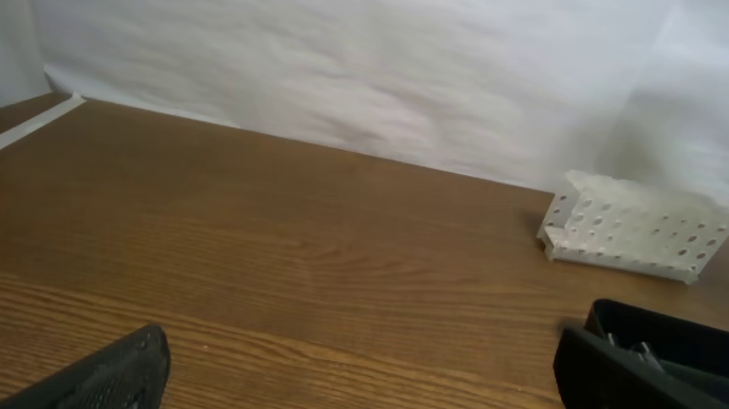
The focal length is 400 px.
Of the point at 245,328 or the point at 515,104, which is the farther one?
the point at 515,104

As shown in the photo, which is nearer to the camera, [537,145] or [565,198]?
[565,198]

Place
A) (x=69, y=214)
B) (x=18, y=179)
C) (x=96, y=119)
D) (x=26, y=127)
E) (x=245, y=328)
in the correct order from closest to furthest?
1. (x=245, y=328)
2. (x=69, y=214)
3. (x=18, y=179)
4. (x=26, y=127)
5. (x=96, y=119)

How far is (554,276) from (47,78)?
820mm

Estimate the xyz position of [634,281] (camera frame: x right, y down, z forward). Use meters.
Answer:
(0.310, 0.088, 0.457)

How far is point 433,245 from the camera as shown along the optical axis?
0.452 meters

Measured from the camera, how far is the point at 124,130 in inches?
22.40

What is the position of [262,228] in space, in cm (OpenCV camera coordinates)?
(-10.9, 2.6, 42.5)

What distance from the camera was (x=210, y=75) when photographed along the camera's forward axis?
0.609m

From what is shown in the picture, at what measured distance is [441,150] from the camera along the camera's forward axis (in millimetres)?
624

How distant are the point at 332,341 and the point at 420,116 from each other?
393mm

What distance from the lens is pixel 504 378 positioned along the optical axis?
0.308 meters

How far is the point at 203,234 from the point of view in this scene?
399mm

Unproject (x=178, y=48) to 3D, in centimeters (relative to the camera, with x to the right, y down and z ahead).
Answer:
(-28.3, -23.7, 59.5)

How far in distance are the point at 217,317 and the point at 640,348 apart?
0.360 m

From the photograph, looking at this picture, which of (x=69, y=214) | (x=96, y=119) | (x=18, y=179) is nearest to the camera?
(x=69, y=214)

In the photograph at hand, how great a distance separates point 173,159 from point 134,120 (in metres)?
0.150

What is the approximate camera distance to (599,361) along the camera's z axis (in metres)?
0.078

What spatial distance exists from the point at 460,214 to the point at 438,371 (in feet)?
0.839

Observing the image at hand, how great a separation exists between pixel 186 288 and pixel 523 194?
49.2cm

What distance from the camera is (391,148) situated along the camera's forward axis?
0.633 m

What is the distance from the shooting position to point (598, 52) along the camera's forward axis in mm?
534

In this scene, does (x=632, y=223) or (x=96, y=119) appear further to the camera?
(x=96, y=119)
